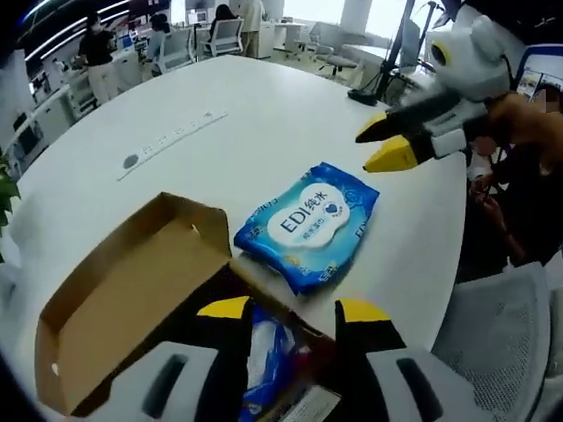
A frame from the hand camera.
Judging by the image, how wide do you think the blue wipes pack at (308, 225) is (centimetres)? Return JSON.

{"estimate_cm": 11.7}

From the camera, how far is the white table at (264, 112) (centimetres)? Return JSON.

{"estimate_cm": 46.8}

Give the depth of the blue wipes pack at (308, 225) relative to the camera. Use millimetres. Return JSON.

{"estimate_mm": 239}

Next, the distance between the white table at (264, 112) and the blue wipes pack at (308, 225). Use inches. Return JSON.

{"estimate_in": 13.6}

